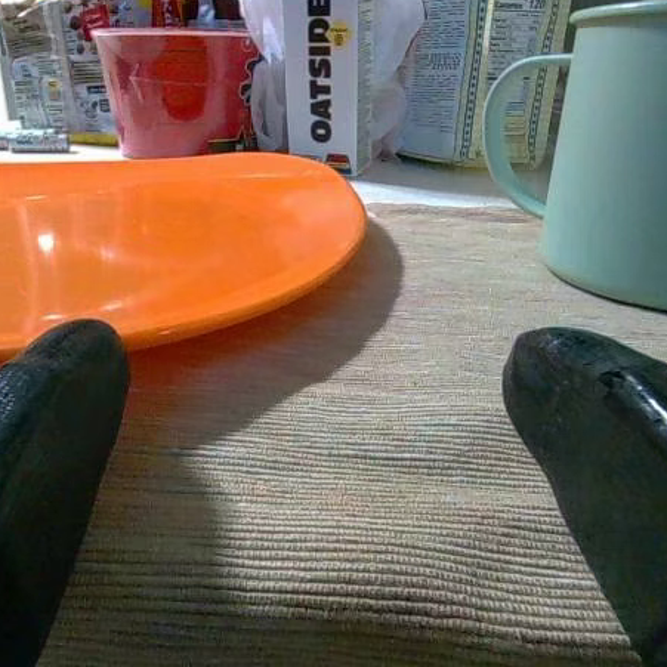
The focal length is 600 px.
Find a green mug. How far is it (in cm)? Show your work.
Location: (645, 212)
Edge pixels: (615, 5), (615, 298)
Apparent size = 298 - 5 = 293 px
True size ≈ 8.1 cm
Distance = focal length · true size / apparent size = 600 · 8.1 / 293 = 16.6 cm
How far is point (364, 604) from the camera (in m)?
0.079
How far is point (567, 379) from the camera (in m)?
0.083
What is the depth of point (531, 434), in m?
0.093
